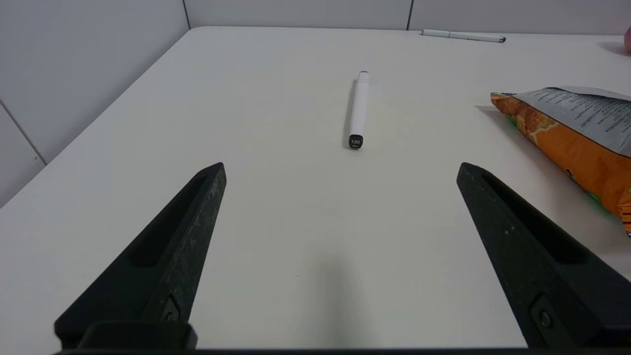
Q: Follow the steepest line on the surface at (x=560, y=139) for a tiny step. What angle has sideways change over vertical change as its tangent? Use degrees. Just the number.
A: 10
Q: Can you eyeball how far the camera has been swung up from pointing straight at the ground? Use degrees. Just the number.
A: 48
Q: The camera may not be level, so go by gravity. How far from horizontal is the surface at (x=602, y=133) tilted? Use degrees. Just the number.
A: 41
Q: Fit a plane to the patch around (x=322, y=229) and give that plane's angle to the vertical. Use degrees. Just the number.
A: 90
